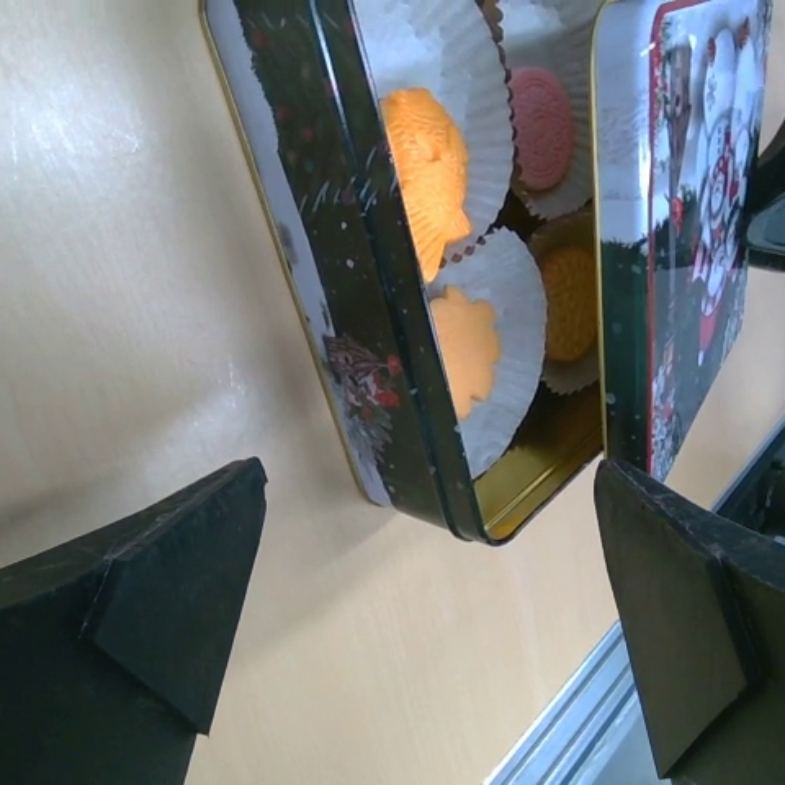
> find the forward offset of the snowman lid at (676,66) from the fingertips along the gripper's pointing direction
Around 0.104 m
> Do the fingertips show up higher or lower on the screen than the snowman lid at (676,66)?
Lower
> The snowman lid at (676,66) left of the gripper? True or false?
False
